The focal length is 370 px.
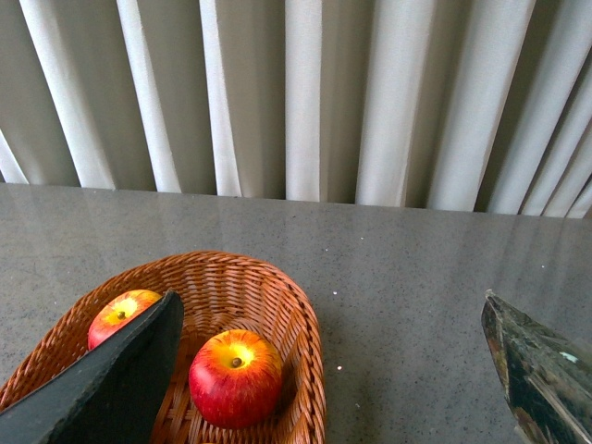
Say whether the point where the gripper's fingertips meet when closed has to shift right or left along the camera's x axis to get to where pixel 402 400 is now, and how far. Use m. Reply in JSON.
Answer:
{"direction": "right", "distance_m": 0.091}

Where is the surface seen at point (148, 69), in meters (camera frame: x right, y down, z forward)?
(-0.222, -0.237, 0.554)

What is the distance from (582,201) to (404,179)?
12.13 inches

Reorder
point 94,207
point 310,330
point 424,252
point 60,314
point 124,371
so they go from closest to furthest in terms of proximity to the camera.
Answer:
1. point 124,371
2. point 310,330
3. point 60,314
4. point 424,252
5. point 94,207

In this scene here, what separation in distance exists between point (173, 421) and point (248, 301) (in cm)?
13.9

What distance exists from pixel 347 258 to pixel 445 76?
1.066 ft

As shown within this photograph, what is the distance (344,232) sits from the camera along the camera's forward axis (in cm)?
59.8

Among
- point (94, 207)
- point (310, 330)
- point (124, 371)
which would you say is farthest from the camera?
point (94, 207)

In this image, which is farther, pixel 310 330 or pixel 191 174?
pixel 191 174

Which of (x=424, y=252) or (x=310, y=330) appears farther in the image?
(x=424, y=252)

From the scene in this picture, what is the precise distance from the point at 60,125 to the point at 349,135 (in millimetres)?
538

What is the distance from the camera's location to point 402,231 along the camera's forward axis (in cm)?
60.0

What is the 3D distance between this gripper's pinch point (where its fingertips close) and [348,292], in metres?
0.378

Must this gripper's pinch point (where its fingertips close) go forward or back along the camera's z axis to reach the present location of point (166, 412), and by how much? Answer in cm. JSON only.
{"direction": "forward", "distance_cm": 21.0}

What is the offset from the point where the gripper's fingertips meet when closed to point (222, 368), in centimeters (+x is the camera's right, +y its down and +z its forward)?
(-6.3, 8.4, 16.9)

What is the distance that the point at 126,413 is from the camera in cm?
7.3

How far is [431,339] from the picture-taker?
0.404 meters

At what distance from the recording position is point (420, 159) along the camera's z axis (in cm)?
64.0

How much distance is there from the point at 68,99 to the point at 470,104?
0.644 m

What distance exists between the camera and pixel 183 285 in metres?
0.409

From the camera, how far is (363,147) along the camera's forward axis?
0.640 meters

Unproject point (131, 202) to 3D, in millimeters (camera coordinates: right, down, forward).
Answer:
(-304, -45, 683)

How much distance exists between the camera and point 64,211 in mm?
654

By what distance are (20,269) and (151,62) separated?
0.350 meters

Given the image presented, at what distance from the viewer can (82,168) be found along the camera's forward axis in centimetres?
70.0

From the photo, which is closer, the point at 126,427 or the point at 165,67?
the point at 126,427

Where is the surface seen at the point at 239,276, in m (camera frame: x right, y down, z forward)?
(-0.061, 0.054, 0.404)
